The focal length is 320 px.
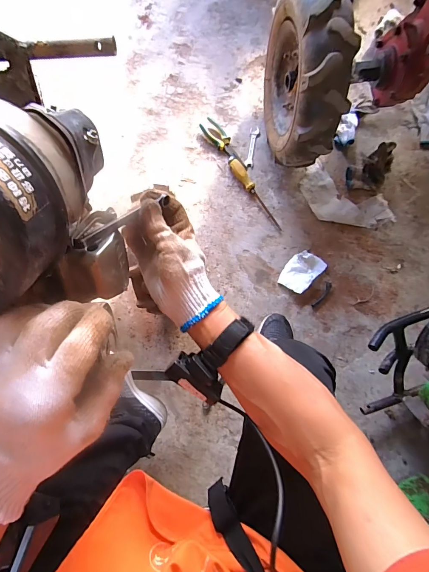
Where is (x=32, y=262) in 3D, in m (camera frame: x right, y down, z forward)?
(-0.124, -0.016, 0.207)

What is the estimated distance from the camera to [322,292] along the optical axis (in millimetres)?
1049

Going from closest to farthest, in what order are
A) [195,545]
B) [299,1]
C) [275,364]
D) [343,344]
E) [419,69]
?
[275,364] < [195,545] < [299,1] < [419,69] < [343,344]

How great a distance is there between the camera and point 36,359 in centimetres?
21.6

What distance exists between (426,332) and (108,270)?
0.508m

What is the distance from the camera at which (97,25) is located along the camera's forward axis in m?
1.184

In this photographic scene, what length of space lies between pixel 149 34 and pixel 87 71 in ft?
0.923

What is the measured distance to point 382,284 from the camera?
1095 mm

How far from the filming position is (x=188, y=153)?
1097 mm

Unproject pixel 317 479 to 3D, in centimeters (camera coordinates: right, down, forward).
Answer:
(10.2, 19.7, 32.3)

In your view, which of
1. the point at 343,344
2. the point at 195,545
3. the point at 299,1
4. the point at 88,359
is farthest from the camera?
the point at 343,344

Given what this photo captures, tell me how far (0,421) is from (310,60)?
83.5 centimetres

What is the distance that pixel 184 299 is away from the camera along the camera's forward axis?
0.380 m

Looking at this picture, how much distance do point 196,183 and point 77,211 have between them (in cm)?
85.7

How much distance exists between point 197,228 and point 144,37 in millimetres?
755

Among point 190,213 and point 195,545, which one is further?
point 190,213

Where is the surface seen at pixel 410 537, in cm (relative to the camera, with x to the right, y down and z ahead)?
(14.8, 19.1, 24.6)

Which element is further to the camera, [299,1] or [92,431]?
[299,1]

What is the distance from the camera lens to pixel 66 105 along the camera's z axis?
1050 mm

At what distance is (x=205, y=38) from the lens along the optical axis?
3.918 feet

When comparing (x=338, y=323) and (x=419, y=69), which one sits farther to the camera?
(x=338, y=323)

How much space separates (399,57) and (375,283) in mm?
619

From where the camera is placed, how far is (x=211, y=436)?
3.073ft
